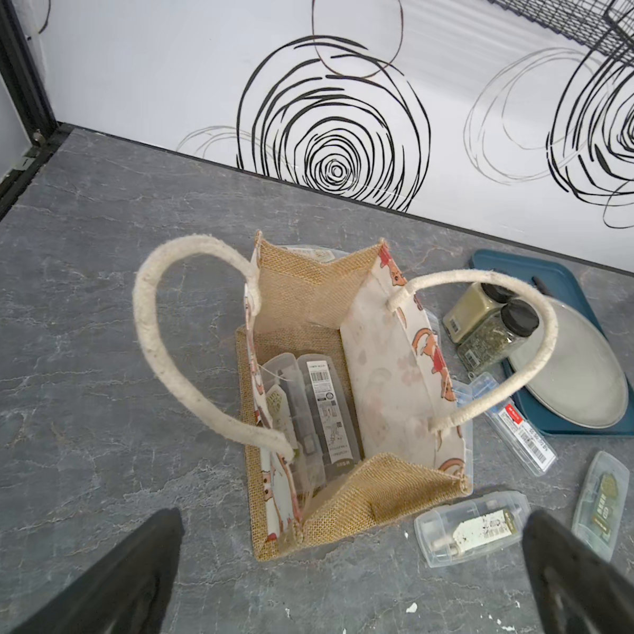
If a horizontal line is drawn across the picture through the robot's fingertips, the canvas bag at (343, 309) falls above it.
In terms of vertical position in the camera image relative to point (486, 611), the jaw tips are further up.
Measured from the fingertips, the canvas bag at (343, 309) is 305 millimeters away.
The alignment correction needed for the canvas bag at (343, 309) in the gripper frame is 10 millimeters left and 80 millimeters down.
